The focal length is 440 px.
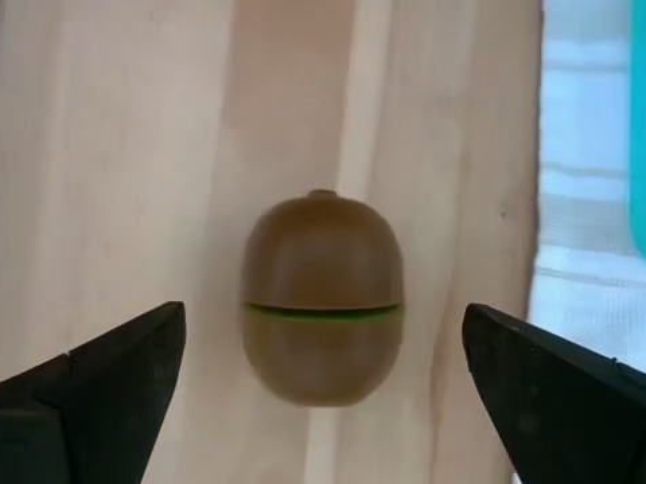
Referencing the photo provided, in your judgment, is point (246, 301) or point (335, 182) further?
point (335, 182)

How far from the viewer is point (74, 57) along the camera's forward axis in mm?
162

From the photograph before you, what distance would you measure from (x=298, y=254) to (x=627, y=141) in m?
0.13

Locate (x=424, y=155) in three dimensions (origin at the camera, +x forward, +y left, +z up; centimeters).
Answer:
(16.4, -3.7, 3.2)

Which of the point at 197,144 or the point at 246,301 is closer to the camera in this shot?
the point at 246,301

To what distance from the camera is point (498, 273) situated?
16.2 centimetres

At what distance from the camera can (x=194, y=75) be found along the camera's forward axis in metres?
0.16

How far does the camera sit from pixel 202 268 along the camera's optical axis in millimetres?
157

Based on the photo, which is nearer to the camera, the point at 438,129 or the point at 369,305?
the point at 369,305

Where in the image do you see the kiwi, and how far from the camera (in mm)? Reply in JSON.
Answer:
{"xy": [323, 316], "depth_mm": 115}

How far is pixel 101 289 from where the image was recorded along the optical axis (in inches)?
6.10

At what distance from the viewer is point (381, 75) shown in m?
0.17

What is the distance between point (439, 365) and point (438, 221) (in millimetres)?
52

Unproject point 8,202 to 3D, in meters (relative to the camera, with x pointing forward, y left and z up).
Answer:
(0.156, 0.120, 0.015)

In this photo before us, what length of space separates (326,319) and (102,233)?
96mm

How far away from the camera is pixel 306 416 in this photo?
0.15m

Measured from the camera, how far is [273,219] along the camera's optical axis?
0.406 ft

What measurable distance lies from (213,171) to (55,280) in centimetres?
7.2
